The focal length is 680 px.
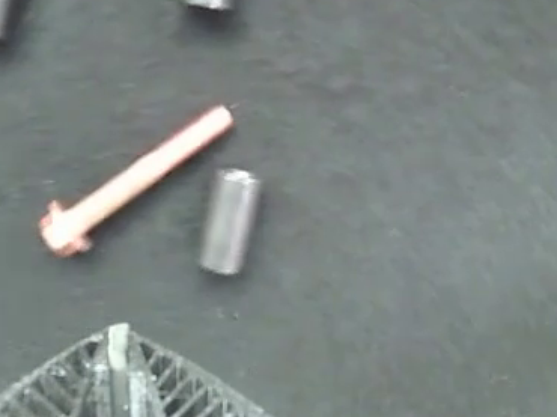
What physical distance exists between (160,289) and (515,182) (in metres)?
0.135

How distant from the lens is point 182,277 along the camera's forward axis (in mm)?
251

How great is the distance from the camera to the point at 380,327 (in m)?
0.255

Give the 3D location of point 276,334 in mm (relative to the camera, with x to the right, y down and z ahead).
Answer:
(-1, 47, 253)

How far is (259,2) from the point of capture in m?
0.250

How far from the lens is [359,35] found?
0.252 metres

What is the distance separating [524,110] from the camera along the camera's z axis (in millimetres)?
256

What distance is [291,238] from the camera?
252mm

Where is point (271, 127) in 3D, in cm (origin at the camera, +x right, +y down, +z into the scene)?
(-0.3, -2.9, 25.1)

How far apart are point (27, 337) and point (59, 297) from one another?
21mm

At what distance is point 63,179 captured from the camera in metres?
0.248

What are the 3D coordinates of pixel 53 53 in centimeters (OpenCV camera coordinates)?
(-8.2, -5.7, 24.6)

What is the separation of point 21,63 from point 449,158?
15.8 centimetres

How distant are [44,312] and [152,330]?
0.042m

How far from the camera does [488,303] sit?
25.8cm

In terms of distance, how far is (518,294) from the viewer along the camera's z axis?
0.258 m

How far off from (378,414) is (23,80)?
182 mm

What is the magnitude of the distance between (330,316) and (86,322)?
0.092 metres
